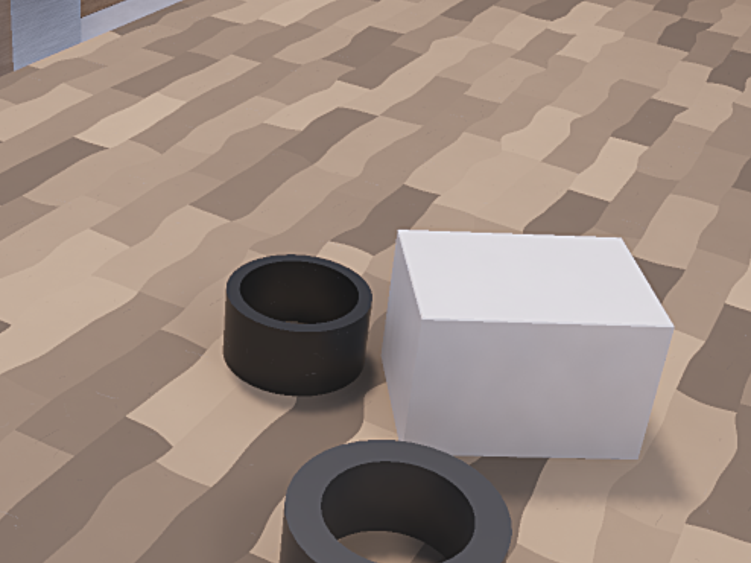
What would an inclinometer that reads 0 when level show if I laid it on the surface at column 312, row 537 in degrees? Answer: 0
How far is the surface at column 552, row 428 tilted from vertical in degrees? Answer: 0
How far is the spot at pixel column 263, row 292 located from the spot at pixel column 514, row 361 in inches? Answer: 8
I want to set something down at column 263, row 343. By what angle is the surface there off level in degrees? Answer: 90
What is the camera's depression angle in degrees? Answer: 31
